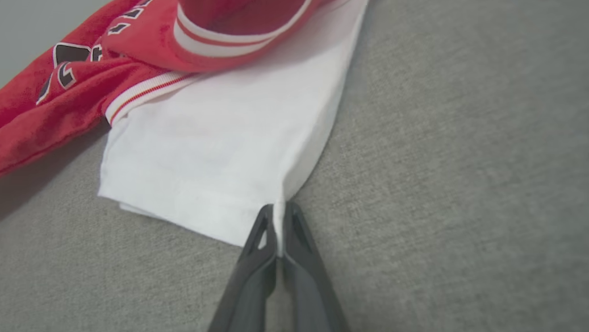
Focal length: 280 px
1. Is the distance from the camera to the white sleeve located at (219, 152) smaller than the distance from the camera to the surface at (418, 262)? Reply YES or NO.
NO
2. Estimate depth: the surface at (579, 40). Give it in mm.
86mm
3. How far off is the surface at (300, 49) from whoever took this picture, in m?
0.129m
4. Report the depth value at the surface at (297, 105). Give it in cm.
11.5cm
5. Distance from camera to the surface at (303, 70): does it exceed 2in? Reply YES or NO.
YES
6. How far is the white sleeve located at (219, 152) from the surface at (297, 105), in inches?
1.5in
